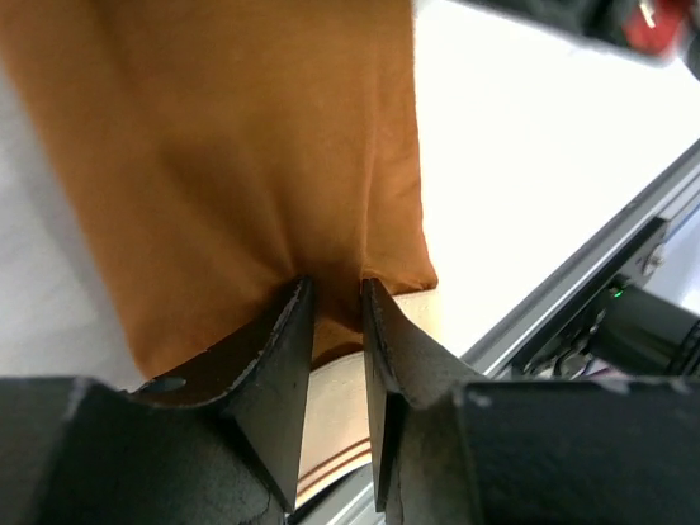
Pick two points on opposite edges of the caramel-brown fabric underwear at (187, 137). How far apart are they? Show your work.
Actual span ≈ 9.2 cm
Edge pixels: (45, 150), (415, 117)
Span in the image = √((415 - 45)² + (150 - 117)²) = 371 px
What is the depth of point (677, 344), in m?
0.312
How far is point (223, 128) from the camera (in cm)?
10.8
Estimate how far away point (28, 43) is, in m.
0.084
